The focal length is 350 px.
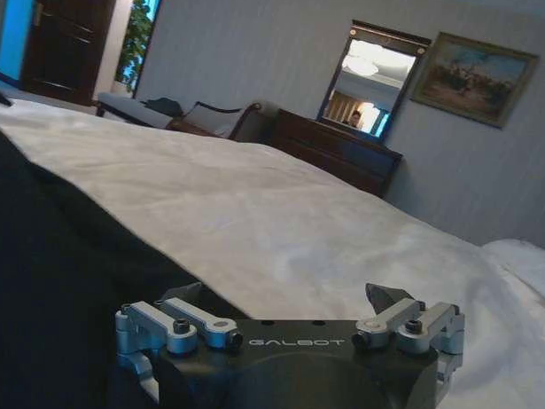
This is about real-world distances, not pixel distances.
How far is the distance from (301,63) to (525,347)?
11.563 feet

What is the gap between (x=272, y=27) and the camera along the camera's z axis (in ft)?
11.967

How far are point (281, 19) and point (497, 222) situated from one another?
9.344 ft

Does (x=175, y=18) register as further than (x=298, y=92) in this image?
Yes

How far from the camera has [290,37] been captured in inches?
141.15

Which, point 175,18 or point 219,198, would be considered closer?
point 219,198

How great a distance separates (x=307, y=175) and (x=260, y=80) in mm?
2859

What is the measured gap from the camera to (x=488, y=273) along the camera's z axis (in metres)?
0.739

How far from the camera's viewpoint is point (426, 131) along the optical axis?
3.188 metres

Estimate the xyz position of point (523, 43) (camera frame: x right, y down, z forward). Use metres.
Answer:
(2.050, -1.312, 2.866)

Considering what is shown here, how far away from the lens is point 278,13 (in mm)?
3609

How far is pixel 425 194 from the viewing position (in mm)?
3235

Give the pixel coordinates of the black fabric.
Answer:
[50,287]

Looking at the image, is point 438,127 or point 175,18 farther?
point 175,18

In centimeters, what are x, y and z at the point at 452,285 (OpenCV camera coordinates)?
(26.9, 12.1, 51.7)

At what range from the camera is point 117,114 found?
3.537m

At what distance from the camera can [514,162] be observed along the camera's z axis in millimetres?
2955

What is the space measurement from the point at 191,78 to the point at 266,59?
95.0 centimetres
